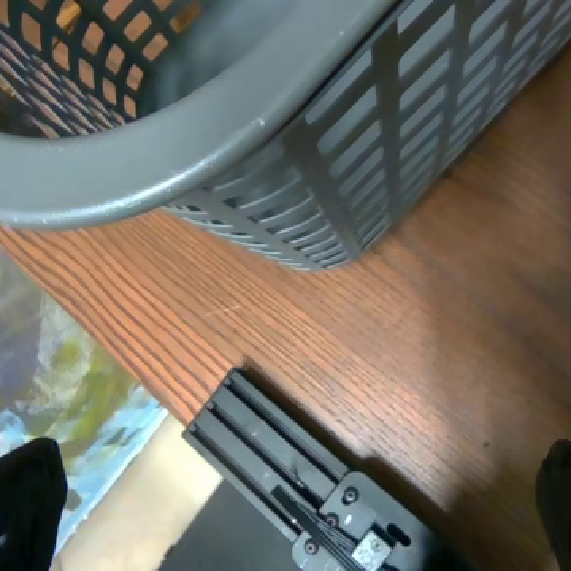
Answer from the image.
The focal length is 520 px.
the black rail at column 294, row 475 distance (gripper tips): 25.2 cm
